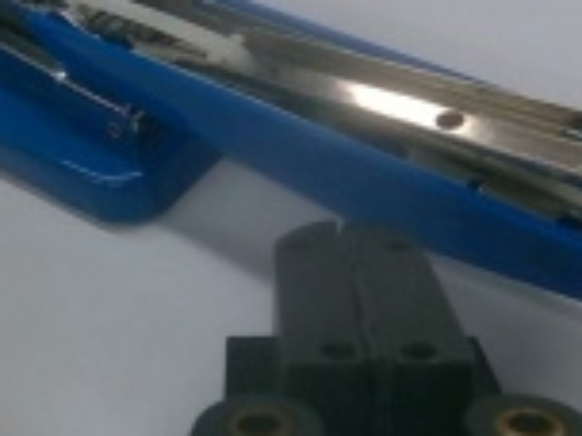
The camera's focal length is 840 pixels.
Question: Is the surface at [17, 357] out past 0.3 meters from the camera? (Y/N)
Answer: N

Question: Could you estimate how far the surface at [495, 250] is from the camera? Give it in m.
Answer: 0.119 meters

Question: For the log: distance between the surface at [315, 101] and the surface at [162, 147]? Give it in m.
Answer: 0.040 meters

Question: Give me the range from the camera to the surface at [162, 147]. Give it in m.
Answer: 0.159 meters

Question: is the surface at [315, 101] closer than 0.075 meters to the camera
(Y/N)
Answer: N

Question: From this vantage point, how far off is the surface at [40, 311]? Give it in m.
Answer: 0.148 meters

Question: Range to the surface at [178, 353]? Give it in m.
Answer: 0.141 meters

Question: Report the depth value at the surface at [396, 93]. Give it in m.
Answer: 0.128 meters

